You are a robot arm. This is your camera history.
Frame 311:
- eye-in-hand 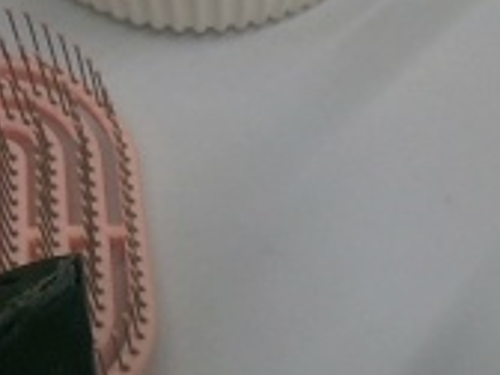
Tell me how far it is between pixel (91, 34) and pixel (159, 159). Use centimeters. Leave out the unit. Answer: 6
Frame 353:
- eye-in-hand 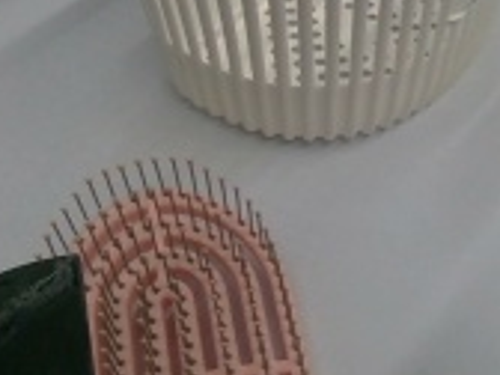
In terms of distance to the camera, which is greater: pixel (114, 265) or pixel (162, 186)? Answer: pixel (162, 186)
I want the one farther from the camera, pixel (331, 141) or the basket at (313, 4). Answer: pixel (331, 141)
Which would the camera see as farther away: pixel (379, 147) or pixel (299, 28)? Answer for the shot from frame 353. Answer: pixel (379, 147)
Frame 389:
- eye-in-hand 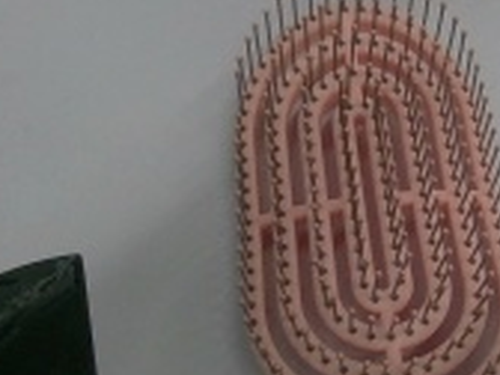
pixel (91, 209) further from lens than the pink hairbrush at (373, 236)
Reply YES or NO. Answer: YES
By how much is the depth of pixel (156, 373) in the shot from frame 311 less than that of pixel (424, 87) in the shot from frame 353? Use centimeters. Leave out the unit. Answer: 6
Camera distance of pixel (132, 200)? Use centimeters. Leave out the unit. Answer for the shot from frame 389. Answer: 20
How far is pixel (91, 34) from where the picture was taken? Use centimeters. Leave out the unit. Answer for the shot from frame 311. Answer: 24
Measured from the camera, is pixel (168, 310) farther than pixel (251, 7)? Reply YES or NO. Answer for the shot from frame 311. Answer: NO
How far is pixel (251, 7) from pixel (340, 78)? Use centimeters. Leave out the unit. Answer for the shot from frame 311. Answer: 4
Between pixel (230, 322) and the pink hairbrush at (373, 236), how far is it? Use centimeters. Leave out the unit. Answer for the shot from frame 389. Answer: 5
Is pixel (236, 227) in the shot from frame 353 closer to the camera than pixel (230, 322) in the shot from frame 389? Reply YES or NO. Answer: NO
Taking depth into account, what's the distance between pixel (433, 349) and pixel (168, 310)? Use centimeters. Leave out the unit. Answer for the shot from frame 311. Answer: 7
